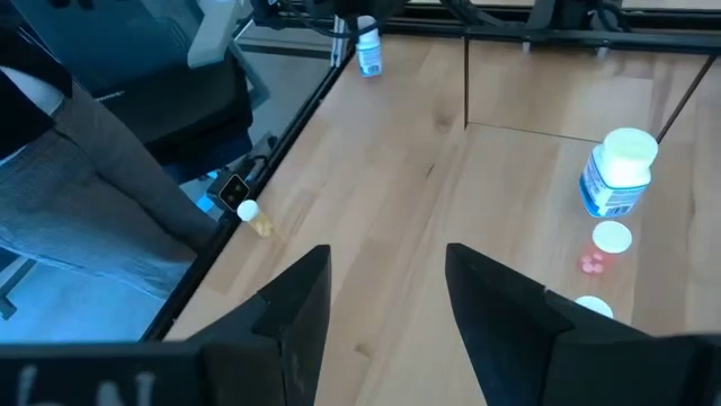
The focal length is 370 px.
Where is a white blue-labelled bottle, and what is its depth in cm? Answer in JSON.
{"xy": [616, 173], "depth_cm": 31.5}
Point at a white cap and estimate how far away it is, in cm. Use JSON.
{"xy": [611, 236], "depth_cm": 29.5}
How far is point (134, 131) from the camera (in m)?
1.029
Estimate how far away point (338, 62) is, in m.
0.687
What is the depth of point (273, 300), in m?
0.071
